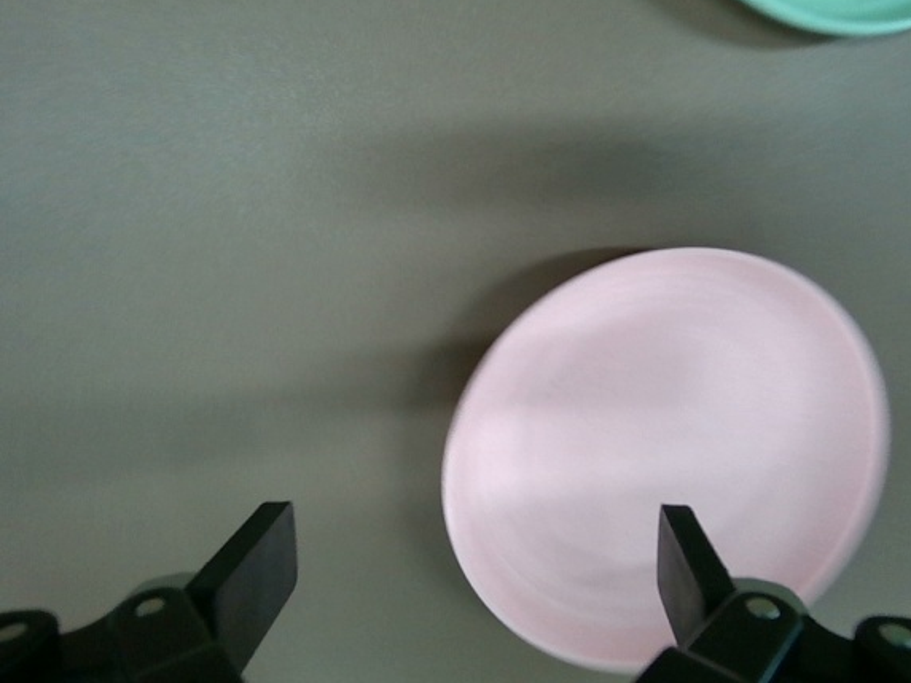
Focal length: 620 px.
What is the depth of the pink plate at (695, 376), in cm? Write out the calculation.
Actual size ≈ 20.3 cm
Opposite edges: (450, 534), (875, 366)
Apparent size = √((875 − 450)² + (534 − 366)²) = 457 px
Distance = focal length × actual size ÷ apparent size = 620 × 20.3 ÷ 457 = 27.5 cm
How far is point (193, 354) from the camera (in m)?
0.252
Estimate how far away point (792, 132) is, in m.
0.270
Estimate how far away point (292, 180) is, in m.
0.243
